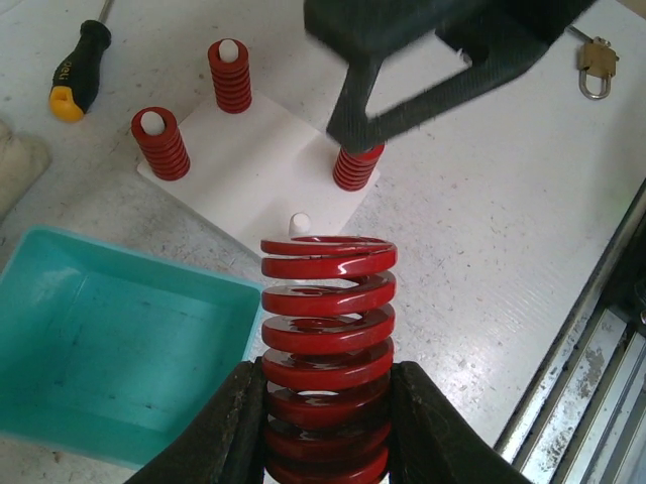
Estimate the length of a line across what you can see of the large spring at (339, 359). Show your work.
Real size ≈ 2.9 cm
Opposite edges: (262, 359), (392, 359)
Size in pixels = 392 − 262 = 130 px
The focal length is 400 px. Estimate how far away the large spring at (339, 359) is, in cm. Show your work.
Depth = focal length × real size ÷ size in pixels = 400 × 2.9 ÷ 130 = 8.9 cm
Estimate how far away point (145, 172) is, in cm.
30.9
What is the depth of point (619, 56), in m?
0.440
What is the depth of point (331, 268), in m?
0.083
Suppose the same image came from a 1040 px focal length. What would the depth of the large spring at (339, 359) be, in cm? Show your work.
Depth = focal length × real size ÷ size in pixels = 1040 × 2.9 ÷ 130 = 23.2 cm
